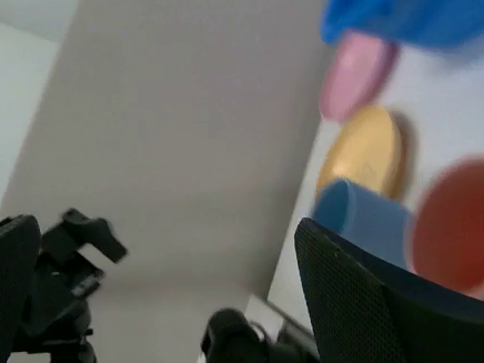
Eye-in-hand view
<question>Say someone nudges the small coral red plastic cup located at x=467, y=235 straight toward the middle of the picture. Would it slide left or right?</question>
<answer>left</answer>
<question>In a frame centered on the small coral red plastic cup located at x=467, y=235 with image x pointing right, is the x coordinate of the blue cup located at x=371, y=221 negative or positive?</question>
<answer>negative</answer>
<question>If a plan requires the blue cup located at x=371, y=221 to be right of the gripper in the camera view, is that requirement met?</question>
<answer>yes</answer>
